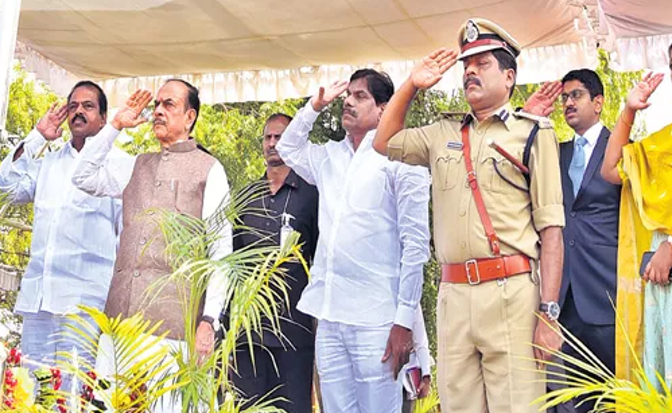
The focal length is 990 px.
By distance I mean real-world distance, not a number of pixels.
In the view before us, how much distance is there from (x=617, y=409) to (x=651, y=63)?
2161 mm

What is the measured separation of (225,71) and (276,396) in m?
2.17

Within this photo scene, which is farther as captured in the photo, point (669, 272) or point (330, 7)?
point (330, 7)

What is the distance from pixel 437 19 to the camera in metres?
4.91

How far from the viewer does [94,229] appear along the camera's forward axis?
196 inches

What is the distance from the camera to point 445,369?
3772 millimetres

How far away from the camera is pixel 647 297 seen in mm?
3738

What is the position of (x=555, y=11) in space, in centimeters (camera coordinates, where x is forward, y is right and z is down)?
(468, 102, -91)

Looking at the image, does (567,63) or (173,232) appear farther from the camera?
(567,63)

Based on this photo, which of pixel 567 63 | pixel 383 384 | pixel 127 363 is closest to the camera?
pixel 127 363

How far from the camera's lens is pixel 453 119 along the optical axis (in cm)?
409

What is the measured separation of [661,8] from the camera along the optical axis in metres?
4.49

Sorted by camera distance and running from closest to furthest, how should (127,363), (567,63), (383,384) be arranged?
1. (127,363)
2. (383,384)
3. (567,63)

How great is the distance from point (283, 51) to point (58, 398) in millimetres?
2623

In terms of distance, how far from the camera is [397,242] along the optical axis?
4.53 metres

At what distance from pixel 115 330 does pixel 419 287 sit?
1.42 meters

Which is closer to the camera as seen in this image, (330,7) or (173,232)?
(173,232)

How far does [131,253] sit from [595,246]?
6.65ft

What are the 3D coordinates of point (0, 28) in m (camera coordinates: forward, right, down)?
(3.70, -1.26, -0.67)

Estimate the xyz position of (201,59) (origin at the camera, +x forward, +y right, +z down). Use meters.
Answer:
(5.75, -0.78, -0.85)

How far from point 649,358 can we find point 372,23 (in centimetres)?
223

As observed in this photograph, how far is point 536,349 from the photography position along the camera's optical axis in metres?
3.66

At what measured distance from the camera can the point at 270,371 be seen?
4694 mm
